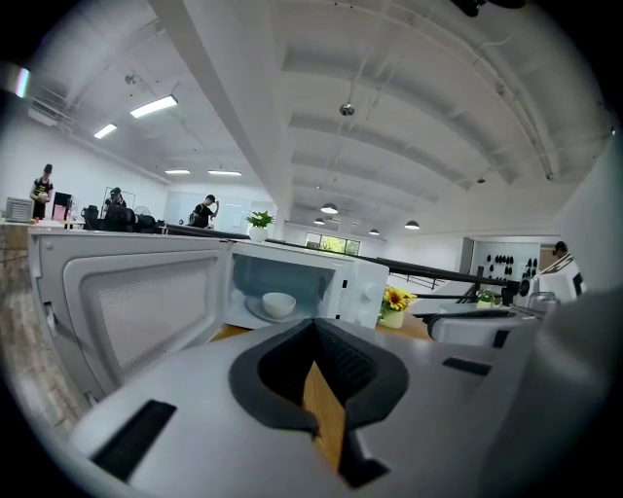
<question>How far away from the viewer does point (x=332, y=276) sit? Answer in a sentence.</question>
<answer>Measured from the camera, point (x=332, y=276) is 1.4 ft away.</answer>
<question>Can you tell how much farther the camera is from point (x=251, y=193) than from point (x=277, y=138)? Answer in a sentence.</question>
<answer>With point (x=277, y=138) set to zero depth, point (x=251, y=193) sits at 6.9 ft.</answer>
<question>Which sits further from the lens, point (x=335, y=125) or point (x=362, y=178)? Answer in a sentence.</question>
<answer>Of point (x=362, y=178) and point (x=335, y=125), the one farther from the camera is point (x=362, y=178).</answer>
